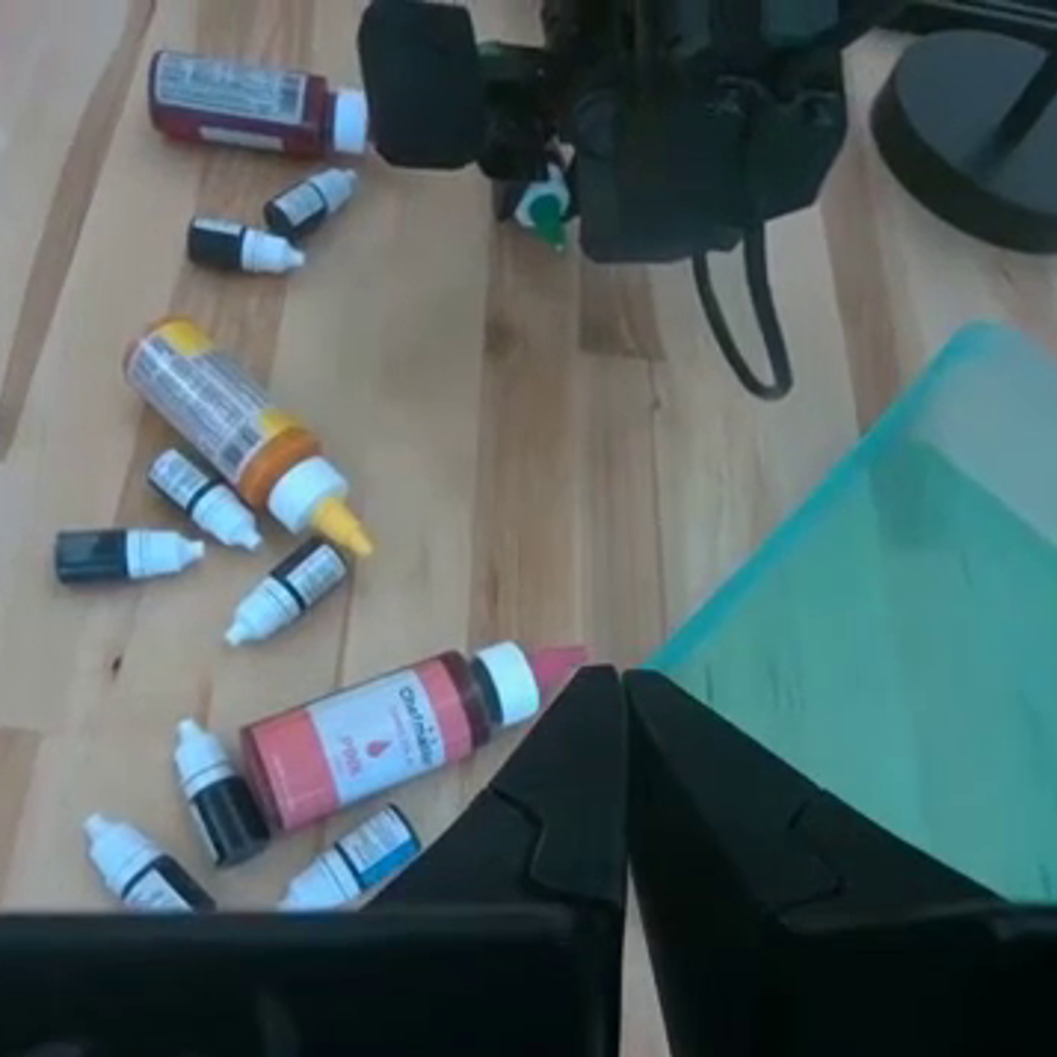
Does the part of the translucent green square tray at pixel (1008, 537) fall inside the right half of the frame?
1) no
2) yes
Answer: 2
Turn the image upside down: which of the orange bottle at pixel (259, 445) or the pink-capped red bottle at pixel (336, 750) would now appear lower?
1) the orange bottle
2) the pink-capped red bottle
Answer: 1
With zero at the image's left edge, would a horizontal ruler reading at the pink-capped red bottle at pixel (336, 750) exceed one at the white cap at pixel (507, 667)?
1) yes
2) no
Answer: 2
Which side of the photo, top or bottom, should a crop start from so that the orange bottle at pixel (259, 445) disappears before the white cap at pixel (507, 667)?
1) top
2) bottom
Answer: 1
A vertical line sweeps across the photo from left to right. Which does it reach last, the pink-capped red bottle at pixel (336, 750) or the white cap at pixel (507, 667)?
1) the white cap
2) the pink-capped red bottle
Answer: 1
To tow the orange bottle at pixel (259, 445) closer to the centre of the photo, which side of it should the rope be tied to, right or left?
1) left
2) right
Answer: 2
